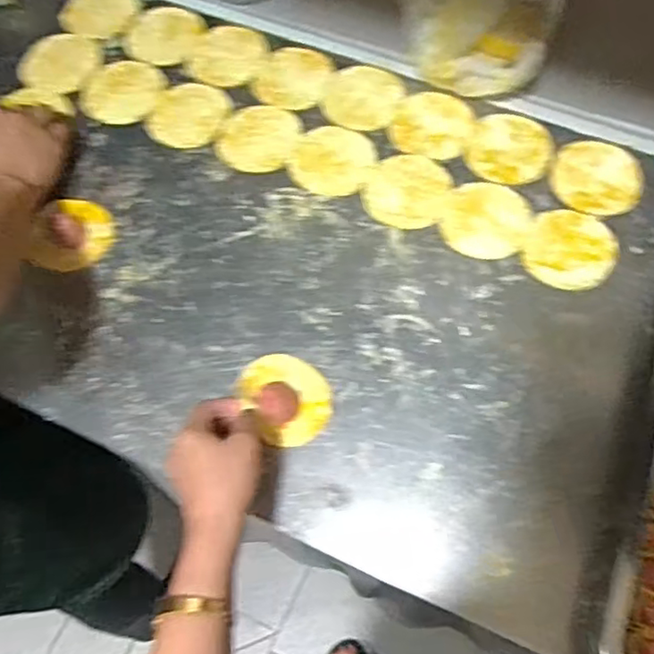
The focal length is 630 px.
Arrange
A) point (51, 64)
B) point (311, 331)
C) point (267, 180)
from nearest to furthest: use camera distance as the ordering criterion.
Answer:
point (311, 331)
point (267, 180)
point (51, 64)

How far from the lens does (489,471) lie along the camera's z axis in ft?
1.68

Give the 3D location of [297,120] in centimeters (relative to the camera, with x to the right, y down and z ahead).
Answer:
(-3.1, -21.8, 68.0)

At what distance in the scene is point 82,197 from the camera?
0.67 m

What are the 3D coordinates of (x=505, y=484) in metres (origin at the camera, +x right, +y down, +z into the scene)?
(0.147, 0.130, 0.507)

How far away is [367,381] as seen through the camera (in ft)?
1.83

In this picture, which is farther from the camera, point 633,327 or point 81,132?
point 81,132

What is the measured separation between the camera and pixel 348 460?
526 millimetres

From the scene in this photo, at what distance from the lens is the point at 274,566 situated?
124.1cm

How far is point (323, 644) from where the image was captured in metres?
1.20

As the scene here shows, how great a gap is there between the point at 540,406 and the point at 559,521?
9.8cm

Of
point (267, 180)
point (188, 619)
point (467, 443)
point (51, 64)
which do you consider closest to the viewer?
point (188, 619)

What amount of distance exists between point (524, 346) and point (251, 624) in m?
0.92

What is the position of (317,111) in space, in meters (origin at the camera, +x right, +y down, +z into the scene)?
(-0.009, -0.229, 0.682)

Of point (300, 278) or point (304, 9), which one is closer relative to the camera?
point (300, 278)

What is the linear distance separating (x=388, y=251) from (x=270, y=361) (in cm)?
15.7

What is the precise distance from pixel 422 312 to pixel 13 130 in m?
0.42

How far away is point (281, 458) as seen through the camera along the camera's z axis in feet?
1.72

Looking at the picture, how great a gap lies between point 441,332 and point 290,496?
197 millimetres

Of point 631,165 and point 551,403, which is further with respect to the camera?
point 631,165

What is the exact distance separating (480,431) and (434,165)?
27.8 cm

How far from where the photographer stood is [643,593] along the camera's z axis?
0.43 metres

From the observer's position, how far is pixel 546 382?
21.31 inches
